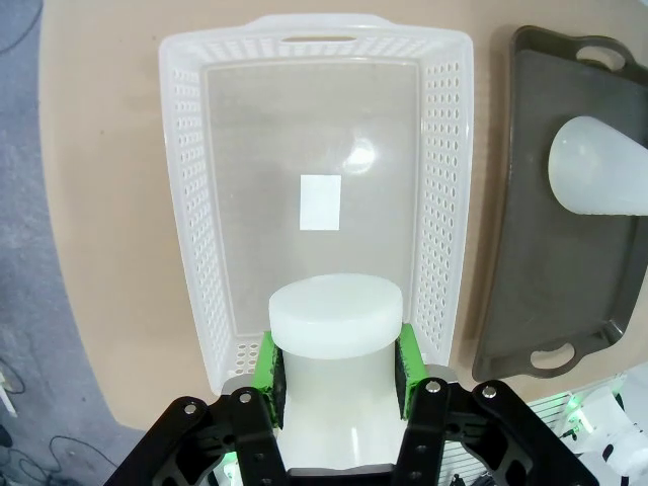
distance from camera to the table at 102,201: 30 cm
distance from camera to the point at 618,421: 61 cm
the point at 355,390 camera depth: 13 cm
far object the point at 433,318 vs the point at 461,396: The point at 433,318
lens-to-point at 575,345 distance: 42 cm
